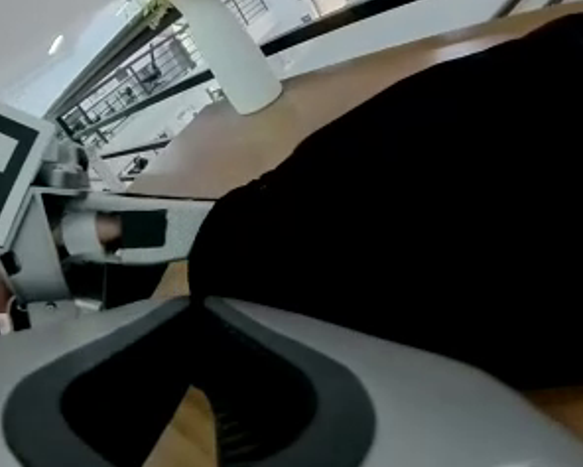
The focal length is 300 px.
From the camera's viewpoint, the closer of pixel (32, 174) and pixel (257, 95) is pixel (32, 174).
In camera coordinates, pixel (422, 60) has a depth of 13.5 in.
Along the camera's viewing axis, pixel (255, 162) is 14.6 in out.
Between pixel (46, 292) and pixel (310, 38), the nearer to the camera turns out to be pixel (46, 292).
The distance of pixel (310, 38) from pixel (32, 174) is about 22.2 in.
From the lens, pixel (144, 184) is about 19.1 in away.
